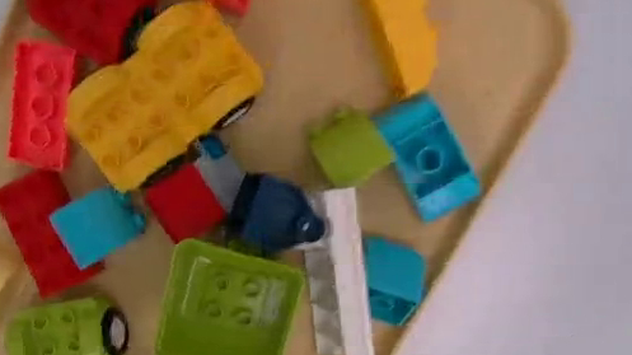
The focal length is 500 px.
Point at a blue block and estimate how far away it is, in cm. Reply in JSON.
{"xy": [436, 173], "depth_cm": 24.9}
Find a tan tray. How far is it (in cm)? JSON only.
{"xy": [504, 27], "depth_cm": 25.3}
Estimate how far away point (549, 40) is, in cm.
25.2
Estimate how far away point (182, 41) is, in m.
0.239
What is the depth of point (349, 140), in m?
0.243
